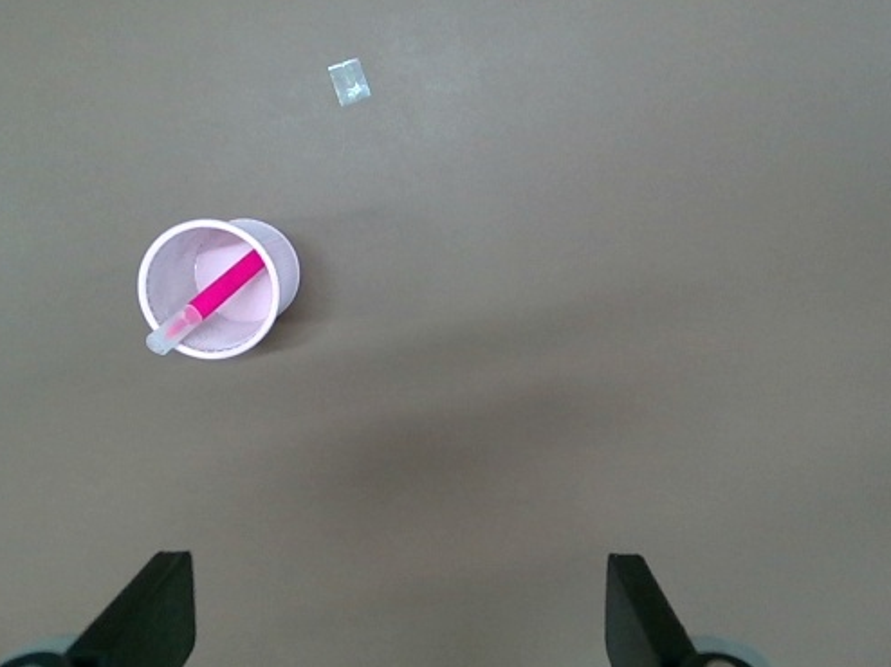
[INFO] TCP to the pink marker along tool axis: 28.5 centimeters.
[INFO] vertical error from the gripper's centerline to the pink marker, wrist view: Up by 2.6 centimeters.
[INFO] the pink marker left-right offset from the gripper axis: Left by 15.9 centimeters.
